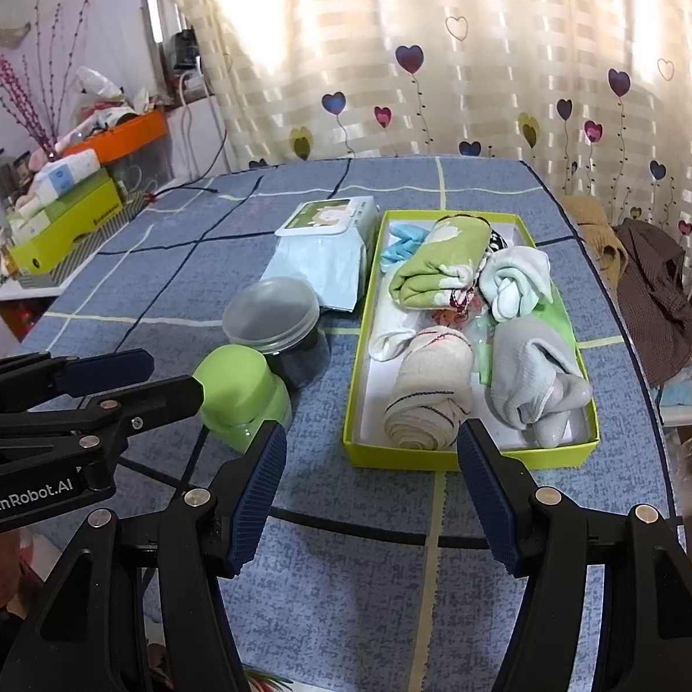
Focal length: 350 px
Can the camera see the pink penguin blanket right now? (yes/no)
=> No.
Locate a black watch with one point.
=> Black watch not visible.
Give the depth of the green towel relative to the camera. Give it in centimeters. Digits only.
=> 21.2
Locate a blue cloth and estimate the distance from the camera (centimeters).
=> (399, 246), 30.8 centimetres
